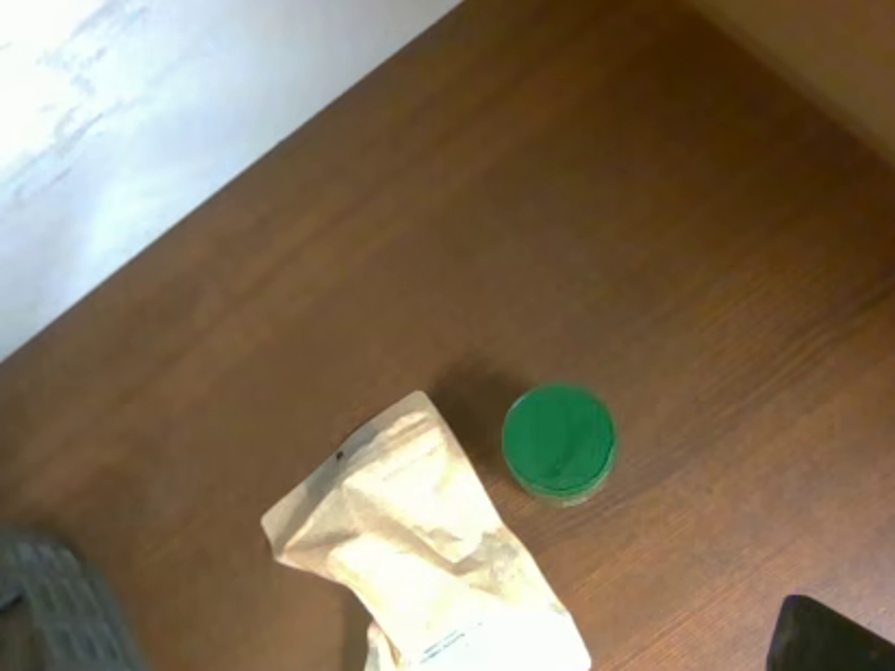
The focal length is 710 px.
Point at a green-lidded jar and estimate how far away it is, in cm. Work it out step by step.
Position in the image: (559, 428)
Opposite edges: (540, 497), (576, 387)
Span in the image = sqrt((576 - 540)**2 + (497 - 387)**2) = 116 px
True span ~ 6.8 cm
Distance = focal length * true span / span in the image = 710 * 6.8 / 116 = 41.6 cm
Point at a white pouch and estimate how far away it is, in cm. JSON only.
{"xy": [385, 522], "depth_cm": 47.1}
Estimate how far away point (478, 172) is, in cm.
57.0
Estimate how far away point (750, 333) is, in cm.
48.7
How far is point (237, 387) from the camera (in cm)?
56.7
